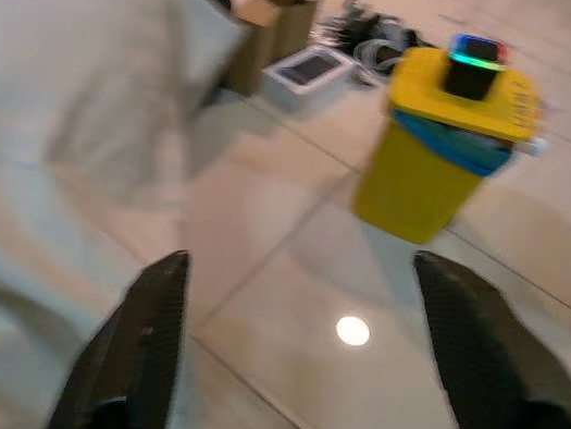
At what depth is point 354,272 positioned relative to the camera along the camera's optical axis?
828mm

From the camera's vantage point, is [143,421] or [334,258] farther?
[334,258]

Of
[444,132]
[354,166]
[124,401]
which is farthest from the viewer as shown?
[354,166]

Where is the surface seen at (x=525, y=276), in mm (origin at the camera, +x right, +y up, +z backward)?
(446, -114, -847)

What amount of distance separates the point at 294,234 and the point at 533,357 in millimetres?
773

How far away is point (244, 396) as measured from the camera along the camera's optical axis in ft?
2.113

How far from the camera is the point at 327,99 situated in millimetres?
1098

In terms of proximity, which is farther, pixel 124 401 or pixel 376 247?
pixel 376 247

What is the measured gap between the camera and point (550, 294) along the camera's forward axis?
83.4cm

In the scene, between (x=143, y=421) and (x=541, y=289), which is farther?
(x=541, y=289)

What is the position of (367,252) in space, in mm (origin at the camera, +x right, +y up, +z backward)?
(155, -71, -856)

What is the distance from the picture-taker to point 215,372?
0.661 m

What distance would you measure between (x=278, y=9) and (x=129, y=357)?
0.963 meters

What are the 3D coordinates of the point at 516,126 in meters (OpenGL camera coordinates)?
(0.323, 0.123, -0.635)

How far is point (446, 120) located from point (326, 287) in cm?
34.9

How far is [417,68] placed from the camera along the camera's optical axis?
709mm

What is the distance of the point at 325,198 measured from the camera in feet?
2.964

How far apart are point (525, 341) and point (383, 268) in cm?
78.2

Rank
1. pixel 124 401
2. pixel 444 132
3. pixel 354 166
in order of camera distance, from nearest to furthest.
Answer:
pixel 124 401 → pixel 444 132 → pixel 354 166

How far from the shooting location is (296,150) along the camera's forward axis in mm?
962

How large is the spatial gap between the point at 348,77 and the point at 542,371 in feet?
3.667

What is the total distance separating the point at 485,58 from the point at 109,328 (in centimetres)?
68.9

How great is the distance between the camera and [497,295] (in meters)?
0.089
